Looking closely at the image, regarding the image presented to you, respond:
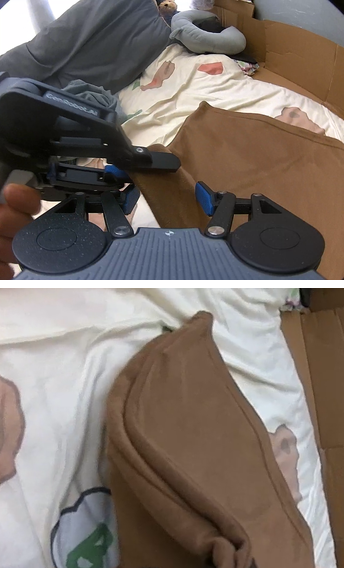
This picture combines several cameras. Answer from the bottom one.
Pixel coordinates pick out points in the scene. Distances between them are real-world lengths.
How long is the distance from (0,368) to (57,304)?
0.066 m

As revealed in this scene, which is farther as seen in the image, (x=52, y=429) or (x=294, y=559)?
(x=294, y=559)

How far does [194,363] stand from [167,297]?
7.2cm

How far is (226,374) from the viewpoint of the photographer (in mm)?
348

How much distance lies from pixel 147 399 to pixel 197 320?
11.2cm

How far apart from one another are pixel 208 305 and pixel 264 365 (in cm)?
13.3

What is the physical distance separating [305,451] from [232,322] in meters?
0.265

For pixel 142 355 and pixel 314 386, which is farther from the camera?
pixel 314 386

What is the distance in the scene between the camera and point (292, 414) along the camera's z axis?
49.9 cm

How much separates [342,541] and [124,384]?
634 millimetres

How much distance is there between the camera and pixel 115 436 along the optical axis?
0.183 metres

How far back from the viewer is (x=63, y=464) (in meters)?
0.224

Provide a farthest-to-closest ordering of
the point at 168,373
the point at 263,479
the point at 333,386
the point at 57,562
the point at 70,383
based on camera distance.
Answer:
the point at 333,386, the point at 263,479, the point at 168,373, the point at 70,383, the point at 57,562

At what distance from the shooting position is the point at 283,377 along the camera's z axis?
18.90 inches

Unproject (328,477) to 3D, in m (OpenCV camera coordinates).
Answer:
(0.332, 0.100, 0.653)

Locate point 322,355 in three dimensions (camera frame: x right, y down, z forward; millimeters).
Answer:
(305, -162, 638)

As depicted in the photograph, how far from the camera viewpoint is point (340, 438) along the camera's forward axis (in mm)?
630

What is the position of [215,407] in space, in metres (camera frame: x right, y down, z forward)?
(0.042, -0.021, 0.331)

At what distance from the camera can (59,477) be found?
22.0cm

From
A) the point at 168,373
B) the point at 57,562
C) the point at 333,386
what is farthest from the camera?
the point at 333,386

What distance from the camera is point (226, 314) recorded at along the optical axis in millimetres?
375

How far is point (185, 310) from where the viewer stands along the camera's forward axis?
12.87 inches

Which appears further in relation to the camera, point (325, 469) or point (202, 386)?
point (325, 469)
